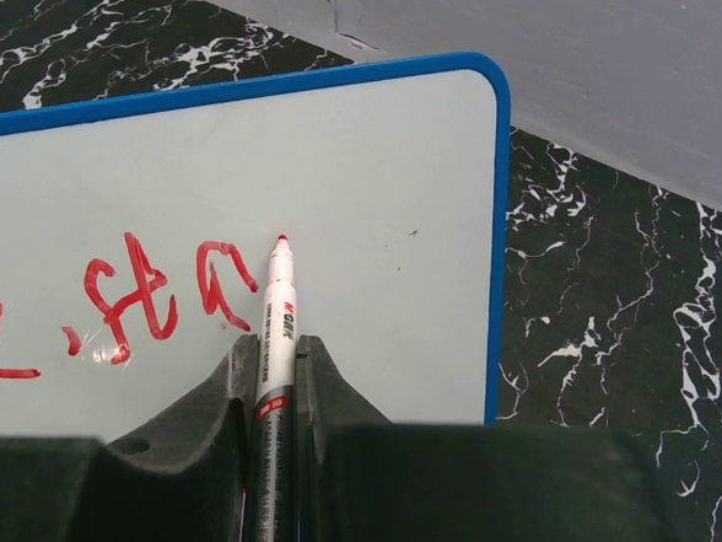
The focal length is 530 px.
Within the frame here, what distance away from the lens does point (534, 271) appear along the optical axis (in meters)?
0.406

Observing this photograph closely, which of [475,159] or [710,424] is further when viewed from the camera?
[710,424]

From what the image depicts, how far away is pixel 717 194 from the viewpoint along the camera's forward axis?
47.8 centimetres

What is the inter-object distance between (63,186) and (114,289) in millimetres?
38

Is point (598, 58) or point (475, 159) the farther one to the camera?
point (598, 58)

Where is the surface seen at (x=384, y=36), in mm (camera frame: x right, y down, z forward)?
(22, -230, 531)

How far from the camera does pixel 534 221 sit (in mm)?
437

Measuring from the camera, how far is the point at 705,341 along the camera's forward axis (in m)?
0.391

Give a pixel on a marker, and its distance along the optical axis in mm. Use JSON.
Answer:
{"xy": [280, 285], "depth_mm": 155}

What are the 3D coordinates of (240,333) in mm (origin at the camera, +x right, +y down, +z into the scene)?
(-46, 24, 200)

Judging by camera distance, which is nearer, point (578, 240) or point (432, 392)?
point (432, 392)

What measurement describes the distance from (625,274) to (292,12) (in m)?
0.404

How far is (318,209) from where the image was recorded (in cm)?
19.6

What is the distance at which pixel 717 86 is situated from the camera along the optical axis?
17.16 inches

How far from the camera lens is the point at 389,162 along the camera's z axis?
201mm

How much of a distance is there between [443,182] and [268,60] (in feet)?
1.215

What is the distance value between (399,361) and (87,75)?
0.411 meters

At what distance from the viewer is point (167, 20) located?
1.753ft
